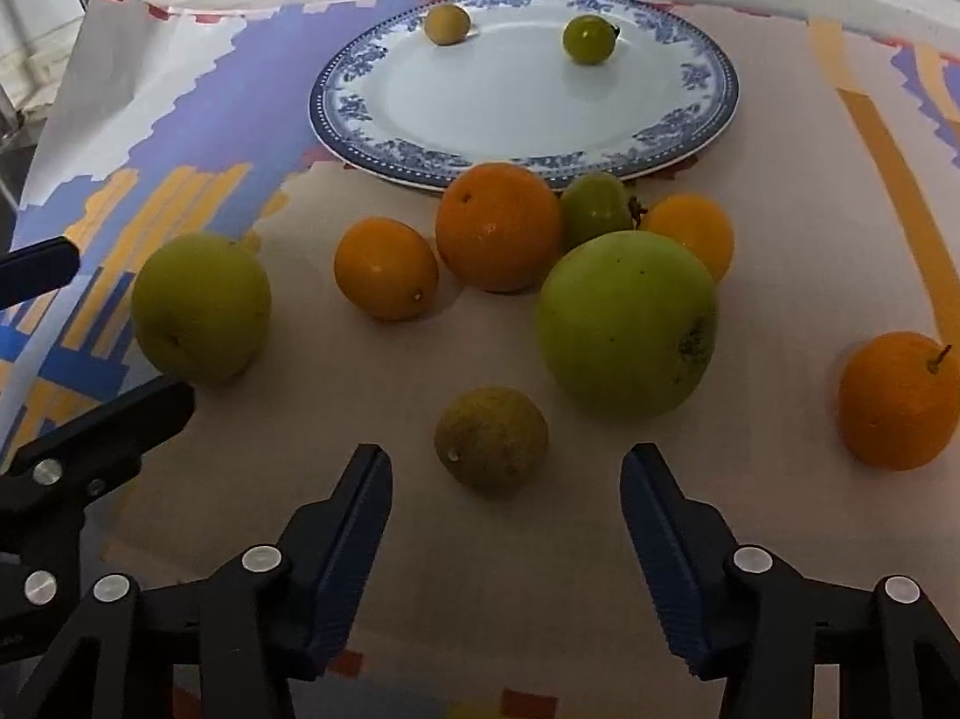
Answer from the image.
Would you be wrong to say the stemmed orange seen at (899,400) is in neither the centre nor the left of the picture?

no

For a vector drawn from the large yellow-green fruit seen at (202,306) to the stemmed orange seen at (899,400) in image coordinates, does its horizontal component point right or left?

right

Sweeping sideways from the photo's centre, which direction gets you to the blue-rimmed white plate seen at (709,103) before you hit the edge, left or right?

right

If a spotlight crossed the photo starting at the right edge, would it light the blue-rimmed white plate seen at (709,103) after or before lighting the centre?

before

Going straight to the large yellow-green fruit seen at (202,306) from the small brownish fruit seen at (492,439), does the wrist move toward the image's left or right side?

left

